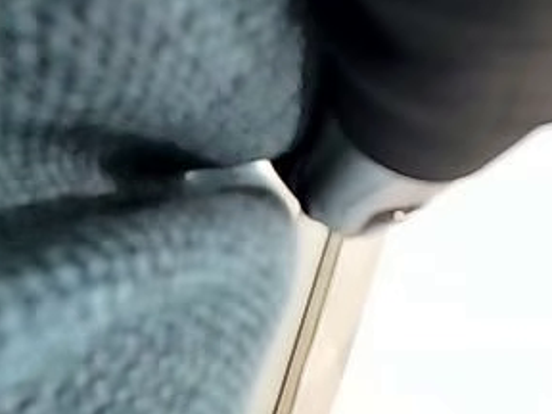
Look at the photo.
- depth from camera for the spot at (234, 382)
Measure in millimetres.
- 85 mm.
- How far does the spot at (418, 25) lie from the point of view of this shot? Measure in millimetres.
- 60 mm.
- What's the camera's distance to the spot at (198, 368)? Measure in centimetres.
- 7.8 cm.
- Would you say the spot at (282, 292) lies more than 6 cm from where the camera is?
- Yep.
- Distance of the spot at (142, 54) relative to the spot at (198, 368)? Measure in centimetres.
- 4.2 cm.
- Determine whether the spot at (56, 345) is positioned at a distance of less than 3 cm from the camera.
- Nope.
